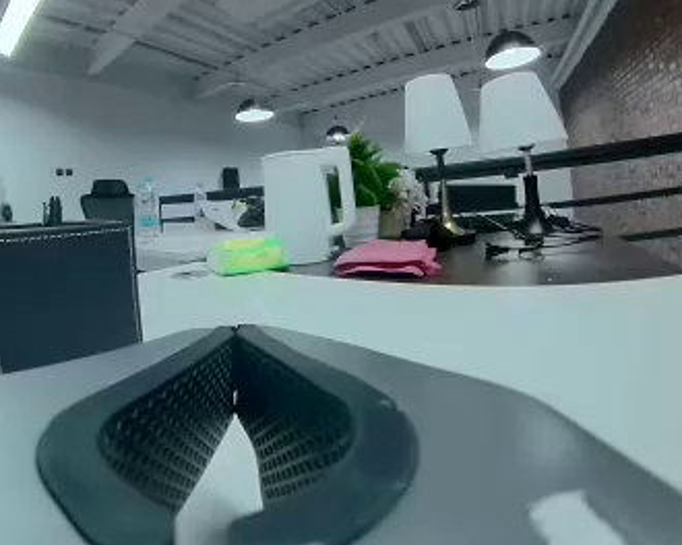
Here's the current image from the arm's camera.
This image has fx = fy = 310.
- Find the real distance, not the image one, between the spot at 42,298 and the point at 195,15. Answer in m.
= 3.80
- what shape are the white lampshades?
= They're tapered like cut-off cones, narrower at the top.
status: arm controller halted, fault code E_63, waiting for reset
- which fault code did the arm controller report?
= The arm controller reported fault code E_63.
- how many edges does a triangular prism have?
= nine edges
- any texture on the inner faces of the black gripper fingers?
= Yes, they have a grid of small holes or bumps.
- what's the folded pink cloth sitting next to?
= the white kettle
